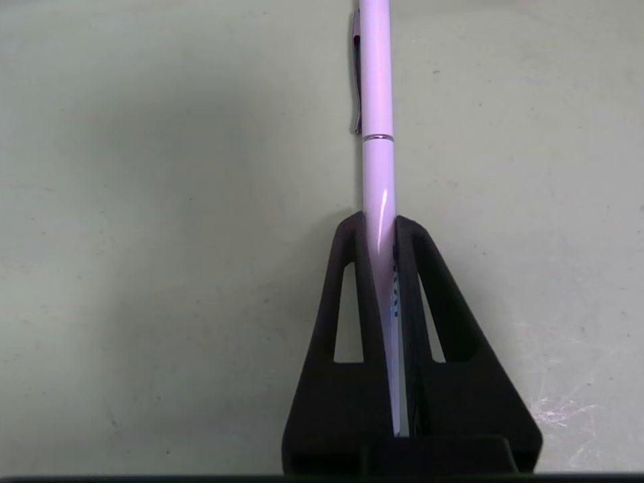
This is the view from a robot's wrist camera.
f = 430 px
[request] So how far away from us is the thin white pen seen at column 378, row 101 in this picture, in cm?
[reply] About 11.6 cm.
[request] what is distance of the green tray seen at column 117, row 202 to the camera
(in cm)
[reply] I'd estimate 12.7 cm.
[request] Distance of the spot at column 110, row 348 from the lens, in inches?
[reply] Maybe 4.9 in.
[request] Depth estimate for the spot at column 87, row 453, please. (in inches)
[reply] About 4.9 in from the camera.
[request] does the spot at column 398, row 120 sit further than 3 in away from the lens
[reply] Yes.
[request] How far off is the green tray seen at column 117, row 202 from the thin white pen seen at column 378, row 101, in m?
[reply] It comes to 0.079 m.
